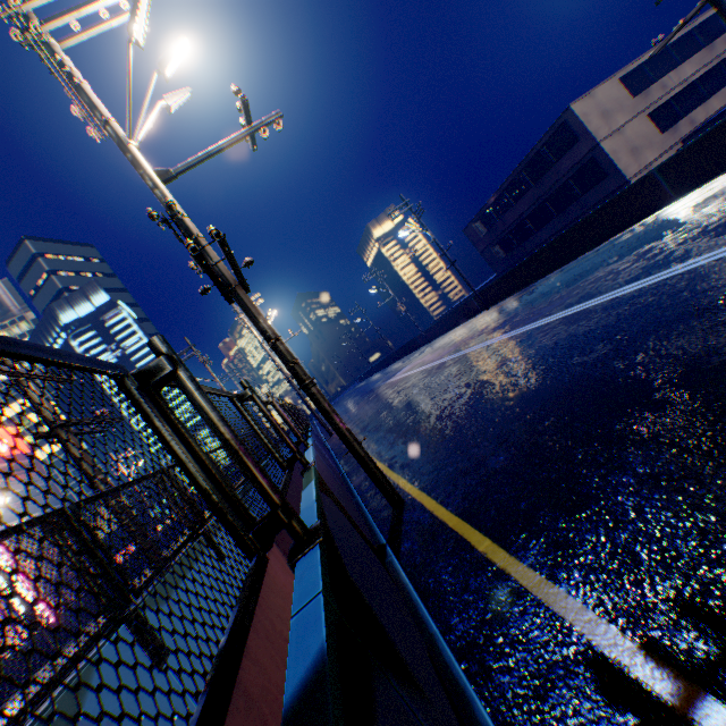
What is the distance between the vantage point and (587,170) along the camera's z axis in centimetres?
2502

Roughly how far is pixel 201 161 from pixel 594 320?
23.9ft

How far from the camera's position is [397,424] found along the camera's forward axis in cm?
1068

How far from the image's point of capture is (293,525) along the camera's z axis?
1801 mm

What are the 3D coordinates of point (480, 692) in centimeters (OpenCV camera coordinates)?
(68, 190, 209)

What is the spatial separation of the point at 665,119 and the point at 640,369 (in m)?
32.5

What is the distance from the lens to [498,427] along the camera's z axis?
5.38 meters

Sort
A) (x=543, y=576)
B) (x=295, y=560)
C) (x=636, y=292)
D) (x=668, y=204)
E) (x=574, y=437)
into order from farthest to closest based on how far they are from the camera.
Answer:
1. (x=668, y=204)
2. (x=636, y=292)
3. (x=574, y=437)
4. (x=543, y=576)
5. (x=295, y=560)

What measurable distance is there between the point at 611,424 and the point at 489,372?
5.25 meters

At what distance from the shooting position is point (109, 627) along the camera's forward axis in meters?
3.10

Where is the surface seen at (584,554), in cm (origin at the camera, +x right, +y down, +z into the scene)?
(149, 128, 244)

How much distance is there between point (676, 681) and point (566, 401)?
3420 millimetres

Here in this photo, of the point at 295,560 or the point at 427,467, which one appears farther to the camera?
the point at 427,467

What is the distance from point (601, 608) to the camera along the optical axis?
6.72ft

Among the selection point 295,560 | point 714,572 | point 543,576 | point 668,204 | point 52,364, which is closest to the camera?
point 52,364

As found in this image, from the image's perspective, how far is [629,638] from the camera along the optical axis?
6.00 ft

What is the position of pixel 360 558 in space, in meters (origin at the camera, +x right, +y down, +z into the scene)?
(-0.02, 1.39, 2.57)

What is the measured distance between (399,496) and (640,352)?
3.64 m

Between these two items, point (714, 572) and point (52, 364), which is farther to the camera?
point (714, 572)

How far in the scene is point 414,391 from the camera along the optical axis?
1417 centimetres

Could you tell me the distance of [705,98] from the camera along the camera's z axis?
26.0m

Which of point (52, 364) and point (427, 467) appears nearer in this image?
point (52, 364)

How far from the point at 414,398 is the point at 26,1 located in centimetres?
1198
